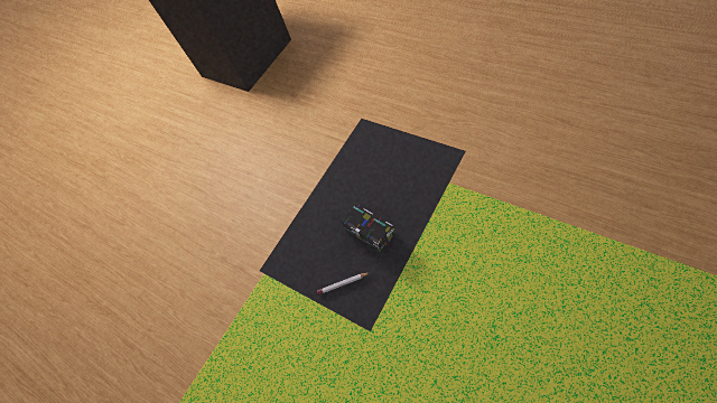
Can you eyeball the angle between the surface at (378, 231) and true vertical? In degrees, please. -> 89
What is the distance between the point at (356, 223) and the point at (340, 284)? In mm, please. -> 119
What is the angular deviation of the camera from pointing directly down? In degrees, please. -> 32
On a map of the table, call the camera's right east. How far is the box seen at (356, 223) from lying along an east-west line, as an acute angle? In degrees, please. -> 38
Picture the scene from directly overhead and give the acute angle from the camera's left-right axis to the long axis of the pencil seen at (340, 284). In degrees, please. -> 18
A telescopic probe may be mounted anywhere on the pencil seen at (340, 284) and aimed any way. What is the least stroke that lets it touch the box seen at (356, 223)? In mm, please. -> 44
